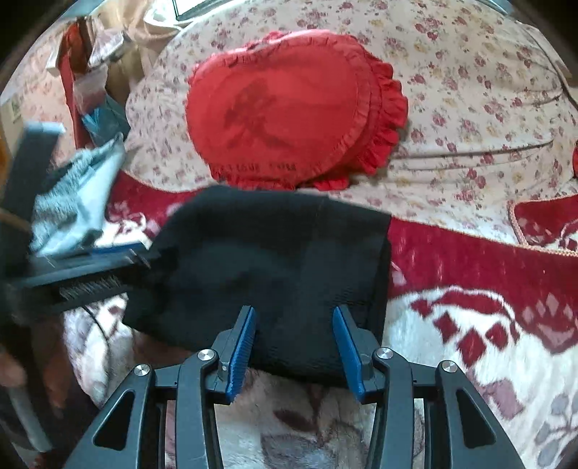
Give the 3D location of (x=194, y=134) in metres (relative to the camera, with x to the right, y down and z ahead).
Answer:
(-0.195, -0.247, 0.372)

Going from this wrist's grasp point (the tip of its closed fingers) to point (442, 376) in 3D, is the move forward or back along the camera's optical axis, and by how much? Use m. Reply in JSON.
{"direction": "back", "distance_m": 0.070}

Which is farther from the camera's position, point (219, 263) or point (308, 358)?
point (219, 263)

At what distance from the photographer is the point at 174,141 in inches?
20.07

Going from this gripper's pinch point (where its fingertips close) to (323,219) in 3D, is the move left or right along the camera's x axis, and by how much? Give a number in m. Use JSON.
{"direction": "right", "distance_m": 0.022}

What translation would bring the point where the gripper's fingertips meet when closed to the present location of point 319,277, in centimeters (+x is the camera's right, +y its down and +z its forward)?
(1.7, -2.3, 1.1)

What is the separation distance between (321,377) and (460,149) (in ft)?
1.356

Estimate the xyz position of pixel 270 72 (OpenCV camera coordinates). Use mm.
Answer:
(-32, -284, 256)

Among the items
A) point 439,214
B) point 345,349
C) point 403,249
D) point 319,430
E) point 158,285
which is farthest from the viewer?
point 439,214

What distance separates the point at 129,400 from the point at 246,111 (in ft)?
1.253

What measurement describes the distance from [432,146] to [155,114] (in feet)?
2.558

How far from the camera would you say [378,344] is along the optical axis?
8.4 centimetres

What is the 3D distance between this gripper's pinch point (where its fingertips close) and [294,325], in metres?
0.005

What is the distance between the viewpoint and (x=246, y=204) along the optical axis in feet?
0.557

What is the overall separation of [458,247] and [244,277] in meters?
0.218

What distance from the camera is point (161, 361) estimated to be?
16.0 centimetres

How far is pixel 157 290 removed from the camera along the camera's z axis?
0.524 feet

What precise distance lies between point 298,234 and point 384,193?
26.8 cm

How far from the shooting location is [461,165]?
0.945ft

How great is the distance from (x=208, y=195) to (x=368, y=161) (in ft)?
0.889

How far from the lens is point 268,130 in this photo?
1.020ft

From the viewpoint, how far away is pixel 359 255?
14.0 cm

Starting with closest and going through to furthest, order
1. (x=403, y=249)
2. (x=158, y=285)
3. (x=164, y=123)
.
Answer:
(x=158, y=285)
(x=403, y=249)
(x=164, y=123)

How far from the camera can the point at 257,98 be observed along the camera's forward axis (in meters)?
0.285

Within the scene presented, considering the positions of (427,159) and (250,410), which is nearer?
(250,410)

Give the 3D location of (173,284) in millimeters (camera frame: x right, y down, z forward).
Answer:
(-95, 23, 163)

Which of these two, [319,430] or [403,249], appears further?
[403,249]
